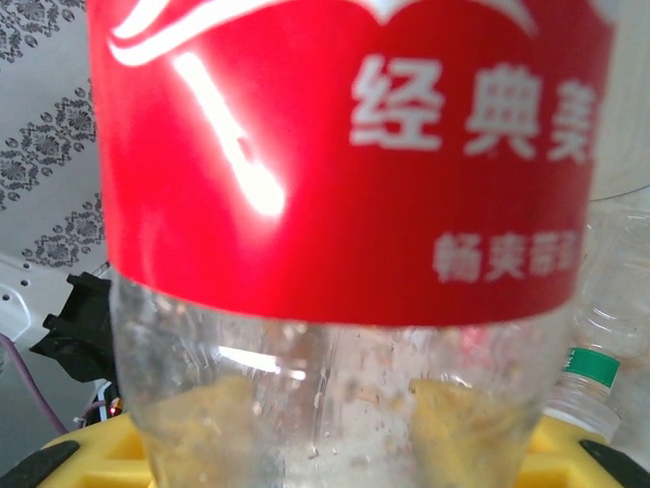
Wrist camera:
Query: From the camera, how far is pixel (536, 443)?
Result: Around 0.063 metres
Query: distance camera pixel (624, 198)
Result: Around 0.361 metres
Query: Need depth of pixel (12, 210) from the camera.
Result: Around 0.599 metres
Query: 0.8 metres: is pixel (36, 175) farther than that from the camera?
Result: No
